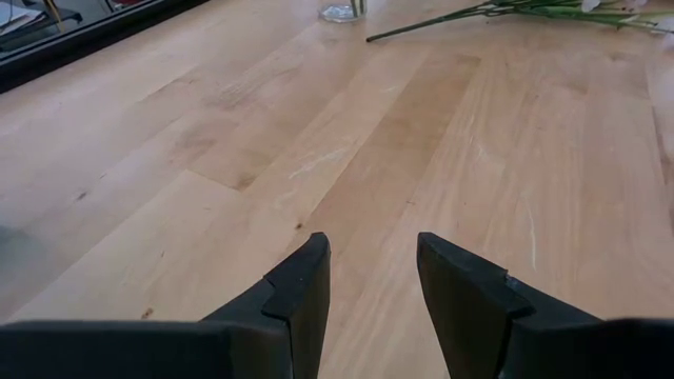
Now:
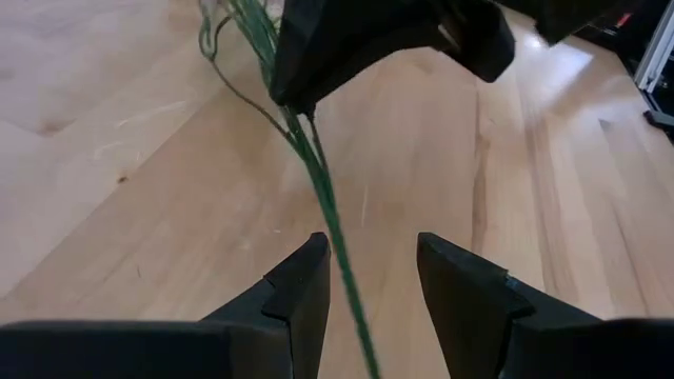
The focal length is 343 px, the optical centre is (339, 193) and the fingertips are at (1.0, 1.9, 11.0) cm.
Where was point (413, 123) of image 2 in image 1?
[574, 152]
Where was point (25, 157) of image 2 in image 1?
[228, 209]
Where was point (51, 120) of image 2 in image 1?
[243, 176]
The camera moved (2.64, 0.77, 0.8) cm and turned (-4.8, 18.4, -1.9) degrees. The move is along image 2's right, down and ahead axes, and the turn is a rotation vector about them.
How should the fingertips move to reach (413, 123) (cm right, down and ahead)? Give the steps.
In image 1: (574, 152)
Lens distortion: small, but there's too little parallax to triangulate reliably
Depth ≈ 26.8 cm
Right of the camera = (x - centre x) · depth / focal length = (413 - 339) · 26.8 / 343 = 5.8 cm
Down from the camera = (y - centre y) · depth / focal length = (123 - 193) · 26.8 / 343 = -5.5 cm
Offset = (right, down, depth) - fingertips = (5.8, -5.5, 26.8) - (1.0, 1.9, 11.0) = (4.8, -7.4, 15.8) cm
Is that point where the fingertips would close? no
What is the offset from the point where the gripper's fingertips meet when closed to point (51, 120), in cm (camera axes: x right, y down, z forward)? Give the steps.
In image 1: (243, 176)
Lens distortion: too large to triangulate
Depth ≈ 18.2 cm
Right of the camera ≈ -15.6 cm
Down from the camera ≈ -3.9 cm
Offset = (right, down, depth) - fingertips = (-15.6, -3.9, 18.2) - (1.0, 1.9, 11.0) = (-16.6, -5.8, 7.2) cm
Is that point where the fingertips would close? no
